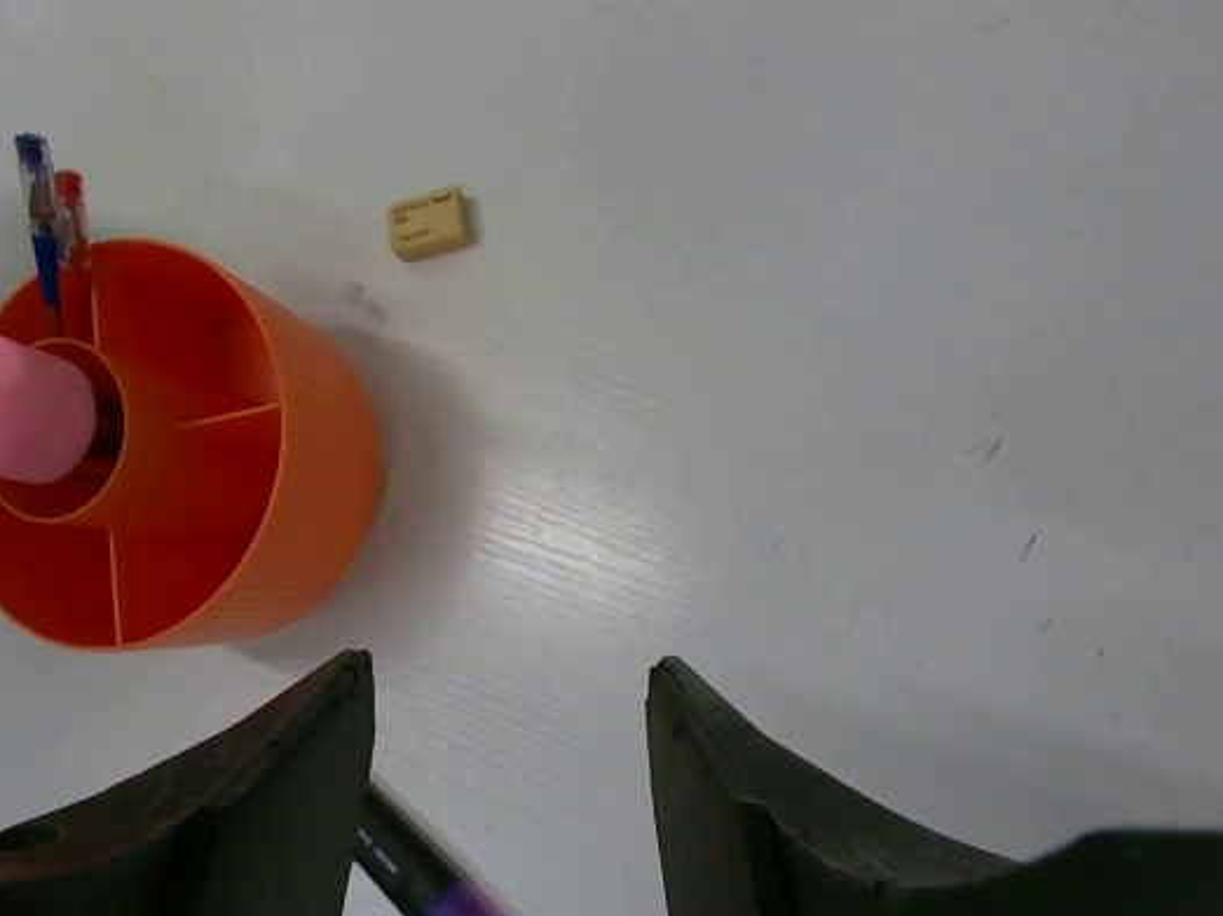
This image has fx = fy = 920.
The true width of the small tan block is 1.3 inches.
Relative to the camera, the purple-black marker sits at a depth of 14.5 inches.
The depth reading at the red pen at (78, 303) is 13.1 inches.
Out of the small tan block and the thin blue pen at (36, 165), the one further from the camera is the small tan block.
